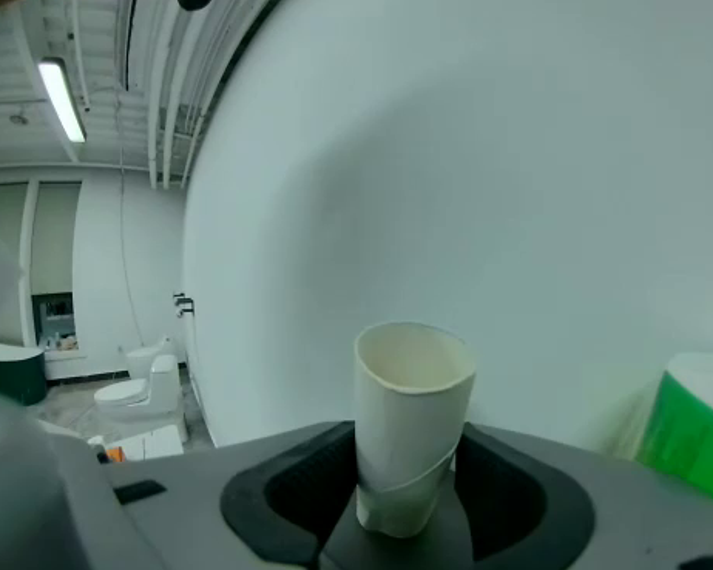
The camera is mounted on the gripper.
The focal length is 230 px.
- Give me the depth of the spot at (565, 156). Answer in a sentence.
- By my estimate, the spot at (565, 156) is 0.078 m from the camera.
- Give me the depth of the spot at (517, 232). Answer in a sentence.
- By my estimate, the spot at (517, 232) is 0.098 m from the camera.
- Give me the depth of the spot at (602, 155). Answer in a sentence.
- By my estimate, the spot at (602, 155) is 0.064 m from the camera.
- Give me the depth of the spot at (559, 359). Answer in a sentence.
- By my estimate, the spot at (559, 359) is 0.080 m from the camera.
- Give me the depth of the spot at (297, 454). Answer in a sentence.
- By my estimate, the spot at (297, 454) is 0.067 m from the camera.
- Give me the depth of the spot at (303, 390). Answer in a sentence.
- By my estimate, the spot at (303, 390) is 0.263 m from the camera.
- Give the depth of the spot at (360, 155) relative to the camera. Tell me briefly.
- The depth of the spot at (360, 155) is 0.188 m.
